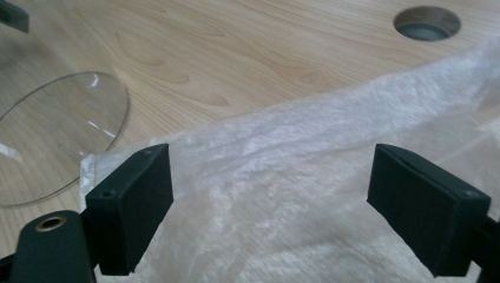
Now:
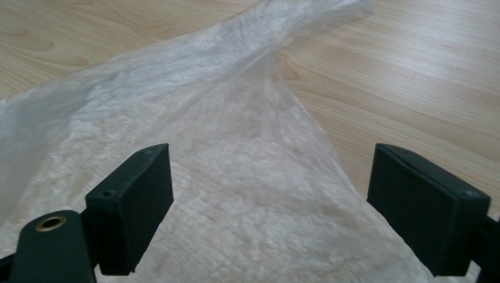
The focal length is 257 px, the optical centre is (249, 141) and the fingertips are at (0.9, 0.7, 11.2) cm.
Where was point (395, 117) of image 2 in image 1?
out of view
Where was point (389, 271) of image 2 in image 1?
out of view
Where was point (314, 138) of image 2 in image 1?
out of view
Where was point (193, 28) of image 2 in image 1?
[343, 75]
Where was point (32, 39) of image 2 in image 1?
[167, 70]
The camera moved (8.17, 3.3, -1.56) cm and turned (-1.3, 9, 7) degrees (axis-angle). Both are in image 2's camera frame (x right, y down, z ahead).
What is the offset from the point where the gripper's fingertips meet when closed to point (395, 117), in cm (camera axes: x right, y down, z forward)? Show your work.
Match in image 1: out of view, so can't triangulate
Estimated depth ≈ 15.8 cm
Right of the camera = (x - centre x) · depth / focal length = (395 - 249) · 15.8 / 257 = 9.0 cm
Down from the camera = (y - centre y) · depth / focal length = (117 - 141) · 15.8 / 257 = -1.5 cm
From the fingertips = (right, down, depth) - fingertips = (9.0, -1.5, 15.8) - (0.9, 0.7, 11.2) = (8.1, -2.2, 4.6) cm
If I closed now, would that point be between the fingertips? no
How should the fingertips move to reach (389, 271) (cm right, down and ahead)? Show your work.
Match in image 1: out of view, so can't triangulate
Estimated depth ≈ 11.7 cm
Right of the camera ≈ 6.5 cm
Down from the camera ≈ 6.0 cm
From the fingertips = (right, down, depth) - fingertips = (6.5, 6.0, 11.7) - (0.9, 0.7, 11.2) = (5.6, 5.3, 0.5) cm
If I closed now, would that point be between the fingertips? no
